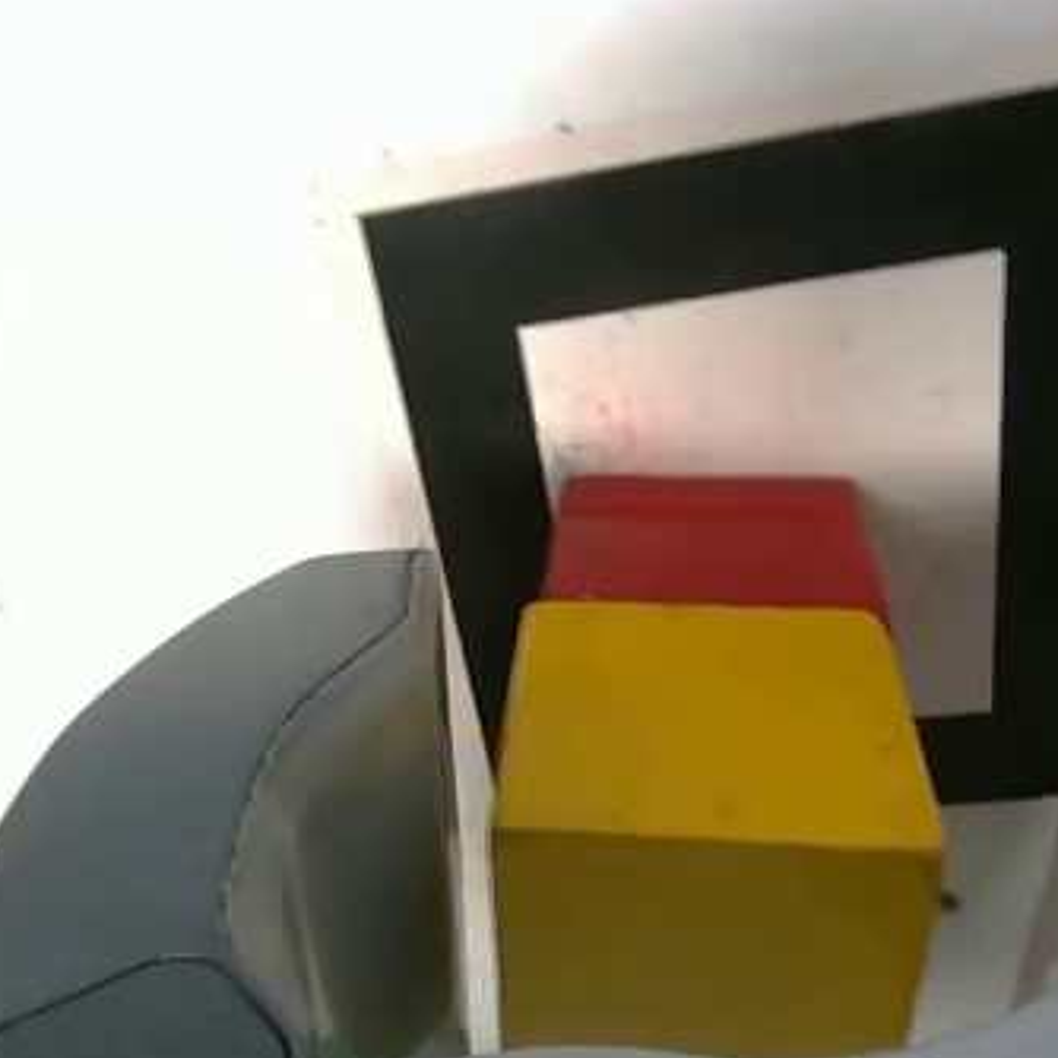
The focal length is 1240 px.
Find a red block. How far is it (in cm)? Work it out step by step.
Location: (635, 540)
Edge pixels: (555, 525), (873, 555)
Size in pixels = sqrt((873 - 555)^2 + (555 - 525)^2) = 319 px
Actual size: about 4.0 cm
Distance = focal length * actual size / size in pixels = 1240 * 4.0 / 319 = 15.5 cm
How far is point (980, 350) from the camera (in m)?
0.160
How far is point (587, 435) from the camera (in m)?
0.175
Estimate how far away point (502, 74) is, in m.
0.150
